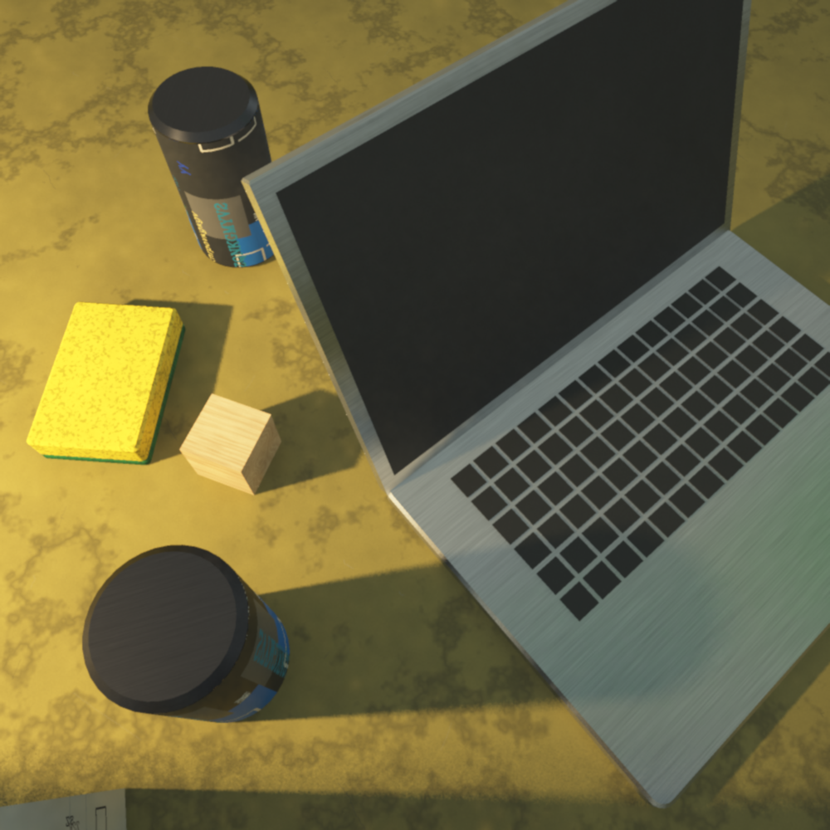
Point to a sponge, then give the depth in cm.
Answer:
[109, 384], 42.4 cm

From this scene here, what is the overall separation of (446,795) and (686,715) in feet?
0.440

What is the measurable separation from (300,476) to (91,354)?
15.8 centimetres

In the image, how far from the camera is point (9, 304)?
0.480 metres

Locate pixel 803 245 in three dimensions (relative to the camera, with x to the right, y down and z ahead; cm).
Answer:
(30.2, -13.2, 51.9)

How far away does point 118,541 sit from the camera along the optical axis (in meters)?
0.405

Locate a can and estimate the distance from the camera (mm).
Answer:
(183,638), 265 mm

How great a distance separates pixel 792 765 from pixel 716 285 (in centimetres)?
30.9

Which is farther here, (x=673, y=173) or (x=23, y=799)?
(x=673, y=173)

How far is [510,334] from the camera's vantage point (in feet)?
1.345

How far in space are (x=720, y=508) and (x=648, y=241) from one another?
18.2cm

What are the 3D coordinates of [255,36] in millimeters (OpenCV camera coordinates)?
(-147, -350, 617)

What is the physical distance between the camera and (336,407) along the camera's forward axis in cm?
44.8

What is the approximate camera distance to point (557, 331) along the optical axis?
437mm

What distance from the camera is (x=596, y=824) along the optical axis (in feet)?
1.130

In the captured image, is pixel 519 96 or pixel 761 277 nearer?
pixel 519 96

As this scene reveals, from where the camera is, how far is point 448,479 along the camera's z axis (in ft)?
1.359

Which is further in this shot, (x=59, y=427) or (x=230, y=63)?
(x=230, y=63)

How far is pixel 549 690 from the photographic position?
0.372 m
